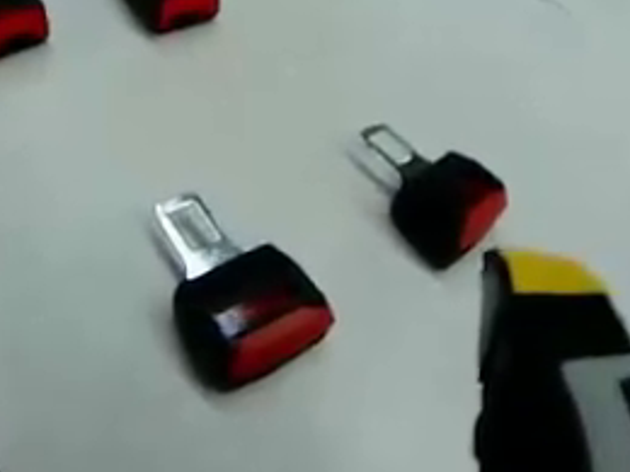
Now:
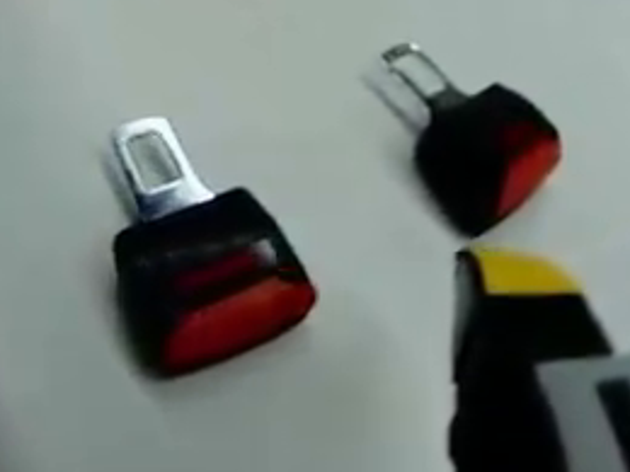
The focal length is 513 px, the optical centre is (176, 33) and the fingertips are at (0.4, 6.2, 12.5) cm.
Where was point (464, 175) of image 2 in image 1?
[430, 224]
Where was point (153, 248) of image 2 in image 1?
[205, 294]
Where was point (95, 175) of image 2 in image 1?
[140, 241]
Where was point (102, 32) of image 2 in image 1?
[124, 119]
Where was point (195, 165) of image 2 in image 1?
[225, 231]
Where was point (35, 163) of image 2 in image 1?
[86, 233]
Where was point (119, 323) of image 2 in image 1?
[182, 354]
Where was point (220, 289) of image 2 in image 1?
[263, 319]
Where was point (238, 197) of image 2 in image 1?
[267, 250]
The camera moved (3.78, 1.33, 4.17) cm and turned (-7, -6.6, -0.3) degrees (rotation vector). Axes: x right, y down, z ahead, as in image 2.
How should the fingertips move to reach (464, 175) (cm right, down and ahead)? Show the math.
In image 1: (430, 224)
Lens distortion: too large to triangulate
Depth ≈ 15.3 cm
Right of the camera ≈ 10.0 cm
Down from the camera ≈ 4.9 cm
From the fingertips = (right, down, depth) − fingertips = (10.0, 4.9, 15.3) − (0.4, 6.2, 12.5) = (9.6, -1.3, 2.8) cm
Between the fingers? no
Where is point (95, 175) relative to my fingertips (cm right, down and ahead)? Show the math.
In image 1: (140, 241)
Lens distortion: noticeable, but triangulation still works here
Without the rotation = (140, 241) rotated by (7, 6.6, 0.3) degrees = (199, 171)
Shift in x = 199 − 95 = 104 px
Pixels from centre = 199 − 176 = 23 px
Depth = (focal length × move right − pixels from centre × move ahead) / shift = (513 × 3.78 − 23 × 4.17) / 104 = (1939.14 − 95.91) / 104 = 1843.23 / 104 = 17.7 cm
Right of the camera ≈ -2.9 cm
Down from the camera ≈ 5.1 cm
From the fingertips = (right, down, depth) − fingertips = (-2.9, 5.1, 17.7) − (0.4, 6.2, 12.5) = (-3.3, -1.1, 5.2) cm
Between the fingers? no
